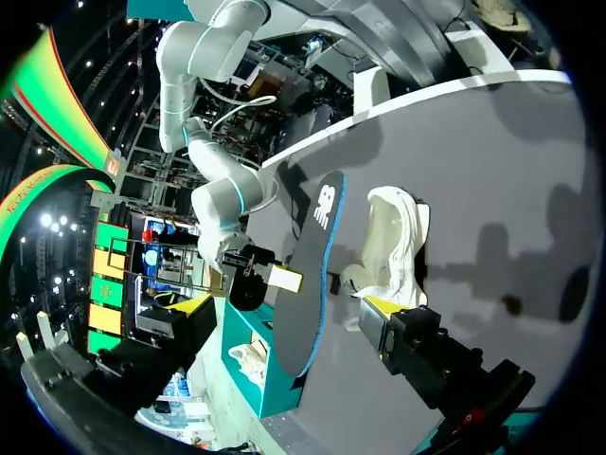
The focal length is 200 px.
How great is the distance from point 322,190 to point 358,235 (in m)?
0.23

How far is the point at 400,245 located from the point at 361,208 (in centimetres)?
21.1

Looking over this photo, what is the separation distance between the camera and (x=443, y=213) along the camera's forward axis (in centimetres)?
28.8

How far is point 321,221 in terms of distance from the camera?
9.23 inches

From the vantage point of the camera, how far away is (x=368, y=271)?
300 mm

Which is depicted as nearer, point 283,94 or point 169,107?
point 169,107

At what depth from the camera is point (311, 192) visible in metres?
0.62

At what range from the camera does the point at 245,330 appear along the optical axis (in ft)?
2.41

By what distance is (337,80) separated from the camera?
1710 mm

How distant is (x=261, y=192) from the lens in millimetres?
464

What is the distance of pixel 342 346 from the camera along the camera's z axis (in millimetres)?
406

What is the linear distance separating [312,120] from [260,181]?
201.7cm

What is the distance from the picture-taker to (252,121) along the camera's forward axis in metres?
2.48

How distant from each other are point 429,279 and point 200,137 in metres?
0.68

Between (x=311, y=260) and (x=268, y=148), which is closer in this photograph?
(x=311, y=260)

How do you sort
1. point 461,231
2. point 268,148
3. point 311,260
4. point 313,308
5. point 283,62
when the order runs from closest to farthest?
point 313,308 → point 311,260 → point 461,231 → point 283,62 → point 268,148

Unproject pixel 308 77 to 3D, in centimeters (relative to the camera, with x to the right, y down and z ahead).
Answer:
(14.3, -179.0, 191.3)

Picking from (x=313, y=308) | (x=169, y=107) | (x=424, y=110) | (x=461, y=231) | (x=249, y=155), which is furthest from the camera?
(x=249, y=155)

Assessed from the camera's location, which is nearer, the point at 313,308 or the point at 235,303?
the point at 313,308

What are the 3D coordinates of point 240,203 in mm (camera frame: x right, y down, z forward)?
(-125, -52, 432)

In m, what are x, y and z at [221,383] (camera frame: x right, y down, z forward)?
(-1.570, 3.269, 3.023)

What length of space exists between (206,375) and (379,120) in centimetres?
592.0

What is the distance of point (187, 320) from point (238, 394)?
379.1cm
